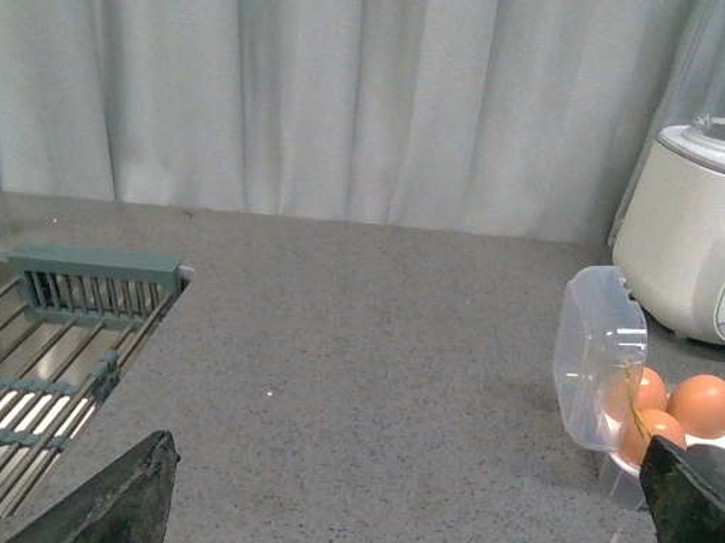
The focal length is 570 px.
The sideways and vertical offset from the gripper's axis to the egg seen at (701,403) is 23.3 centimetres right and 16.0 centimetres down.
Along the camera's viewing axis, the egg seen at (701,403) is 38.7 centimetres out.
